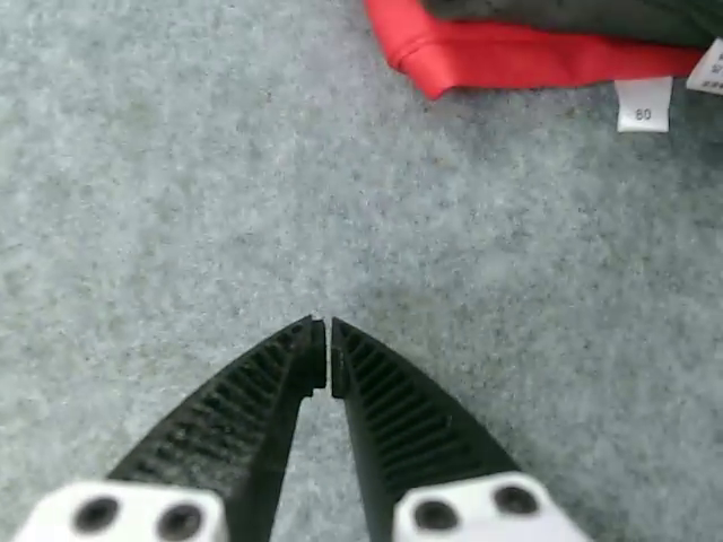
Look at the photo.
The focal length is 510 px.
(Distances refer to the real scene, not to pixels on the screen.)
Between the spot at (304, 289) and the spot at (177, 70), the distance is seventy-six millimetres.
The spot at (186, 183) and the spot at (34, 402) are seventy-five millimetres apart.
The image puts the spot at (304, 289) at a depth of one hundred forty-one millimetres.
